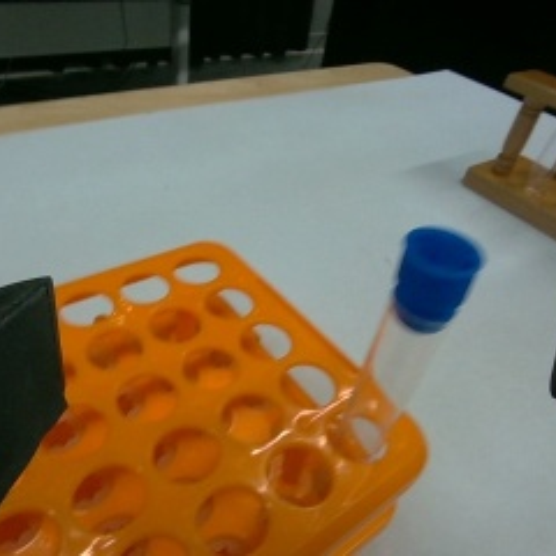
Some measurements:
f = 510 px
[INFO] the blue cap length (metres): 0.022
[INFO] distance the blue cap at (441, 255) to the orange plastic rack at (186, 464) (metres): 0.089
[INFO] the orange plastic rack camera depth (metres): 0.141
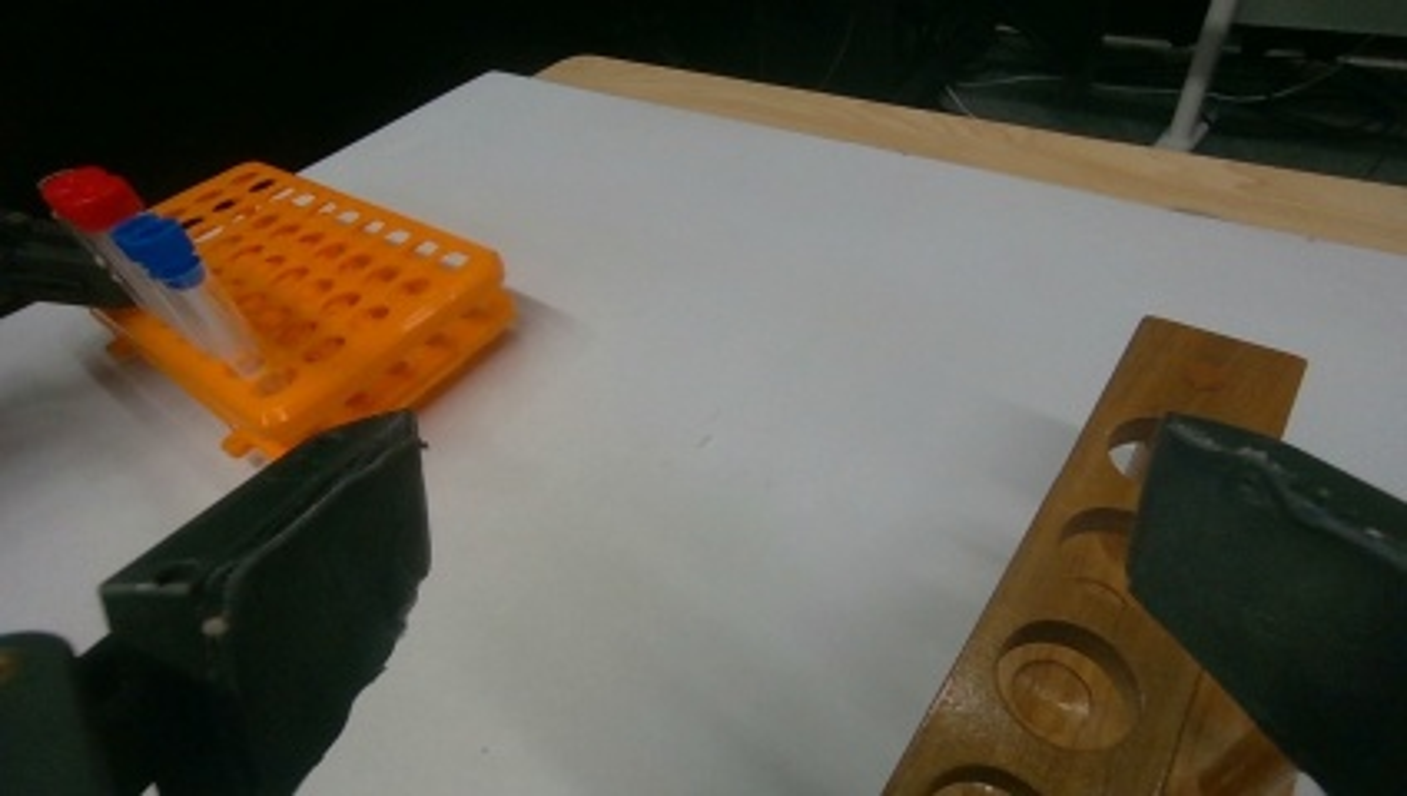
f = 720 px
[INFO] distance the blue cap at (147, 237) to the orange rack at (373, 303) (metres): 0.088
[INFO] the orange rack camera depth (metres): 0.312
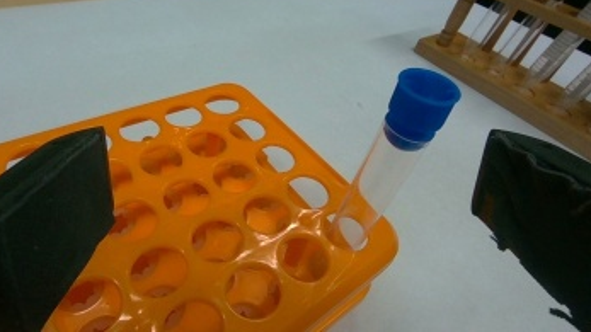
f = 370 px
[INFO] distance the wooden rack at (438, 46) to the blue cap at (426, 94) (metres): 0.314
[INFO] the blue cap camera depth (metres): 0.097
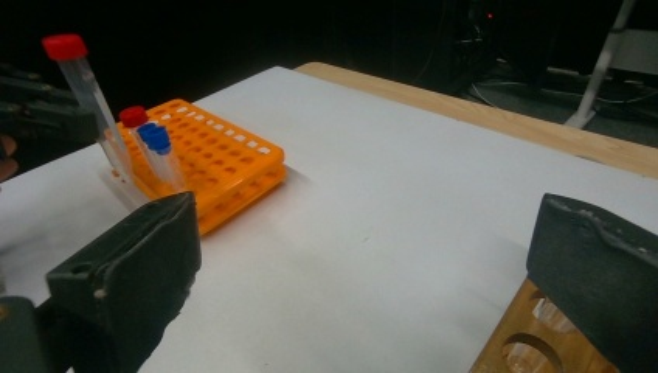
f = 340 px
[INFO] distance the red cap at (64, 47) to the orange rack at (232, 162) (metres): 0.165
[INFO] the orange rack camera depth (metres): 0.349
